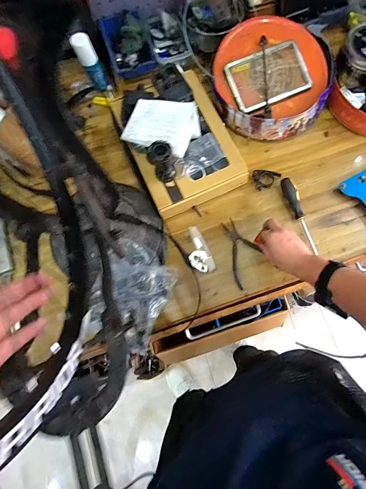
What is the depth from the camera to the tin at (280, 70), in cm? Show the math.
Edges: (272, 15), (272, 141)
Actual span across the line of sight ~ 30.6 cm
Apparent span = 141 - 15 = 126 px
Focal length ~ 290 px
Distance from the camera = focal length * actual span / apparent span = 290 * 30.6 / 126 = 70.4 cm
